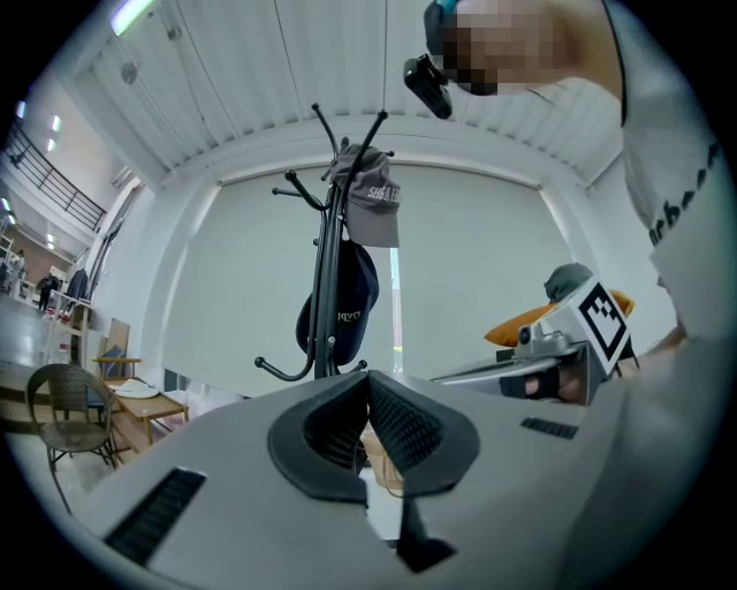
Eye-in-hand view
Tell me the distance from the viewpoint to the pole at (327, 310). Use mm. Roughly is fine. Just the number.
=> 285
Along the viewing direction, how far away is the surface at (426, 262)? Use mm. Roughly is fine. Just the number.
=> 1029
How much distance separates the camera from the surface at (233, 357)? Use mm. Roughly is fine. Just the number.
=> 868
Say the depth of the surface at (316, 347). Use mm. Roughly is fine. Just the number.
=> 273
Tell me the distance from the viewpoint to the surface at (293, 189). Use mm. Roughly is fine. Just the number.
=> 1275
checking depth order, the surface at (440, 150) or the surface at (364, 356) nearer the camera?
=> surface at (364, 356)
Compute the depth of the surface at (264, 339) in camera coordinates. Use mm. Roughly is fine. Just the number.
=> 901
From the surface at (426, 262), how far is the pole at (327, 310)? Use mm. Roughly is fine. Just the number.
=> 885
